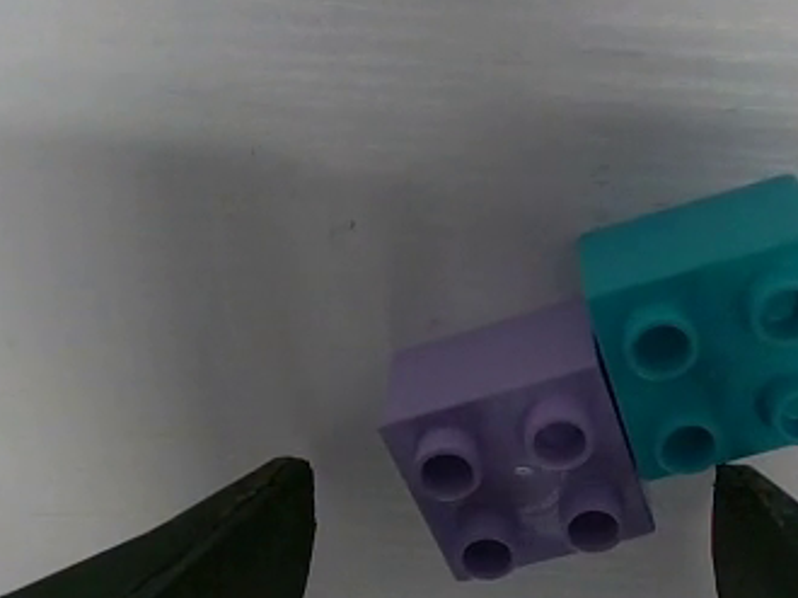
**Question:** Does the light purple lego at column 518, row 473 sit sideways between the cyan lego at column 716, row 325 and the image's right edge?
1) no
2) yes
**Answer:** 1

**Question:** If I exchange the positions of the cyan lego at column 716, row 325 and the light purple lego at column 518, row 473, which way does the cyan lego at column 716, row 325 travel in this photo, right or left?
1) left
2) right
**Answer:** 1

